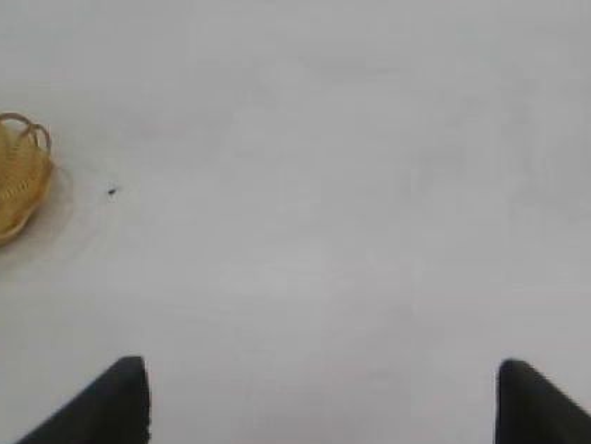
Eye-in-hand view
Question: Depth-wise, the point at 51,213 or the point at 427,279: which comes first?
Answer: point at 427,279

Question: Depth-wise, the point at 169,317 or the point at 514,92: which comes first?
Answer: point at 169,317

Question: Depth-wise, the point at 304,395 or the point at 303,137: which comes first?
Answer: point at 304,395

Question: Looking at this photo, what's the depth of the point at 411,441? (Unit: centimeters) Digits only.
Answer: 32.4

